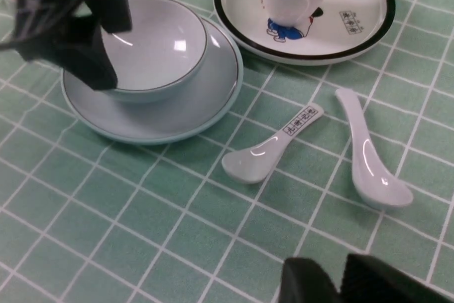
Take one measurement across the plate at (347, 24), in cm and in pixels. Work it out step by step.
Real size ~ 17.2 cm
Edge pixels: (222, 25), (391, 25)
Size in pixels = 391 - 222 = 169 px
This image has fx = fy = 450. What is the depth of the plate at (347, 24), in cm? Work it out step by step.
Depth = focal length * real size / size in pixels = 450 * 17.2 / 169 = 45.8 cm
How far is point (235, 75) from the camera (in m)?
0.447
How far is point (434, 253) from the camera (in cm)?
36.4
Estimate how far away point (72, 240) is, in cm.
38.5
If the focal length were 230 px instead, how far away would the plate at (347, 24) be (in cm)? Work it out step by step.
Depth = focal length * real size / size in pixels = 230 * 17.2 / 169 = 23.4 cm
